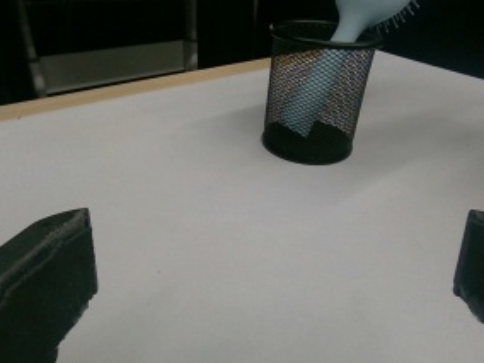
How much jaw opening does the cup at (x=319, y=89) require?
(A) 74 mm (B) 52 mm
A
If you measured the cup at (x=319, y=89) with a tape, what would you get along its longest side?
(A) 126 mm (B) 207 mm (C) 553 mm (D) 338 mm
A
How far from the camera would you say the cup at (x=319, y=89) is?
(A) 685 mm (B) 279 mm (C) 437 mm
B
